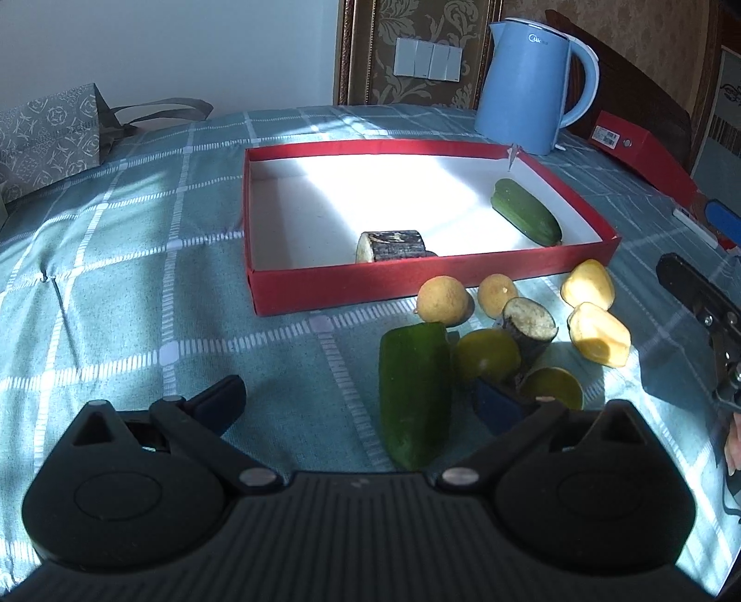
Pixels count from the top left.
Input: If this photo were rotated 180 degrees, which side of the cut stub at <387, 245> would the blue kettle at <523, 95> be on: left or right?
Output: left
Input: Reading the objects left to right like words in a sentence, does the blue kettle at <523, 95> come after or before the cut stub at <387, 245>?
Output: after
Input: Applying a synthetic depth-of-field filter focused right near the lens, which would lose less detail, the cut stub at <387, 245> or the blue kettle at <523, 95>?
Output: the cut stub
